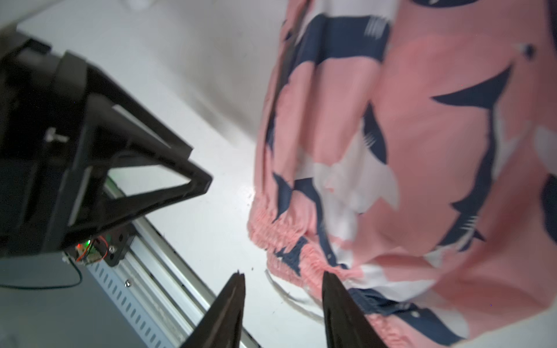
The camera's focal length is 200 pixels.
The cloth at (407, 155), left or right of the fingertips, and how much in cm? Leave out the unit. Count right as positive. +9.1
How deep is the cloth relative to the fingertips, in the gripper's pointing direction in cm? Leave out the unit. 6.8
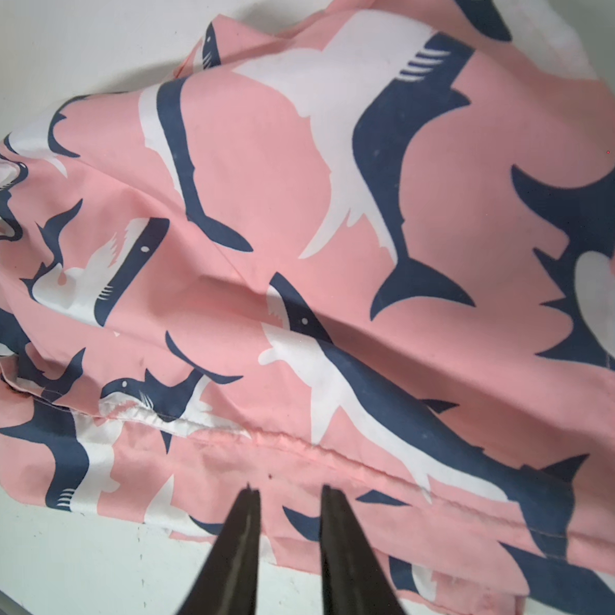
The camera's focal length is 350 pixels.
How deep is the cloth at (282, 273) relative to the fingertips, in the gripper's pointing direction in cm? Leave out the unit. 9.8
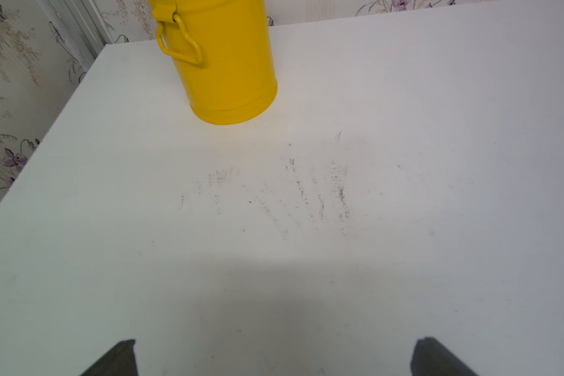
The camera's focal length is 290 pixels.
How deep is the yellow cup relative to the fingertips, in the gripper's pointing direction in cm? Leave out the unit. 17.4
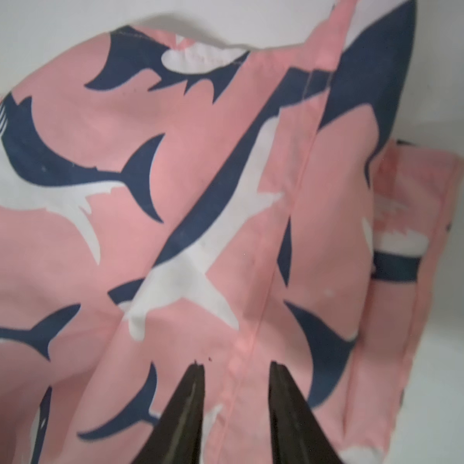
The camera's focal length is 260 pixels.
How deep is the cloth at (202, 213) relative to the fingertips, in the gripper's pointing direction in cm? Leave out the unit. 6.4
